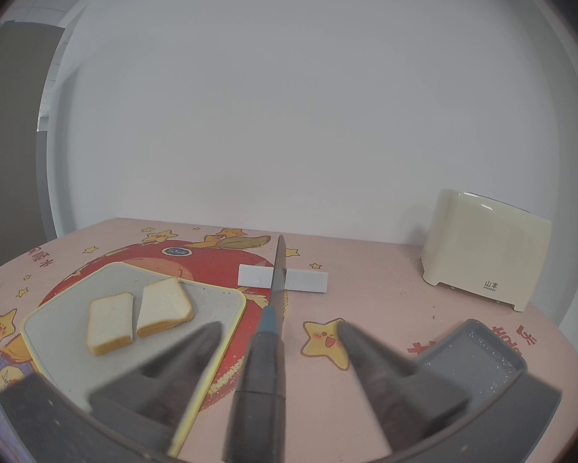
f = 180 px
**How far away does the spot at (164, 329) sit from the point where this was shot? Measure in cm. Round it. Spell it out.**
Thirteen centimetres

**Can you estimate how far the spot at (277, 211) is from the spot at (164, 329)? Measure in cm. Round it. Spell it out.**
Thirty-five centimetres

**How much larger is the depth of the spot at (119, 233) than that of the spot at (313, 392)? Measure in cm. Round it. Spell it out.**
Twenty-four centimetres

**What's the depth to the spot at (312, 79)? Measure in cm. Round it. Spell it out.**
Thirty-four centimetres

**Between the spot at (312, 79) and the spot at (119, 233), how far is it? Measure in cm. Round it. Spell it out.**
Sixty-two centimetres

